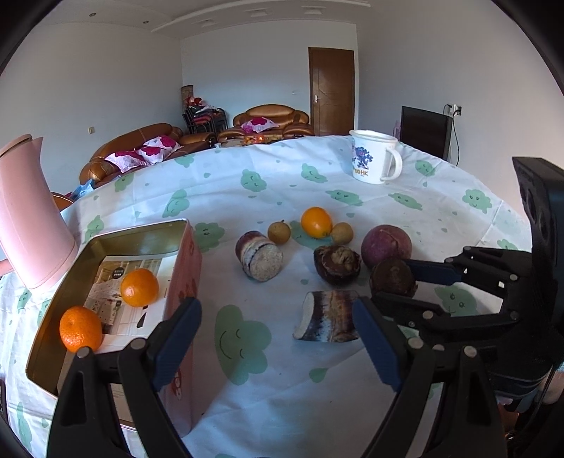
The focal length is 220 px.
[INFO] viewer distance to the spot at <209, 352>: 14.3 cm
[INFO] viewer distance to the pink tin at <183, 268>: 16.8 cm
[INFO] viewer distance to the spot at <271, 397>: 11.4 cm
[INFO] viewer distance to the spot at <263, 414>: 10.4 cm
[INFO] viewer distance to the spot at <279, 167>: 40.8 cm
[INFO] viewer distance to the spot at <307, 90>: 333.9 cm
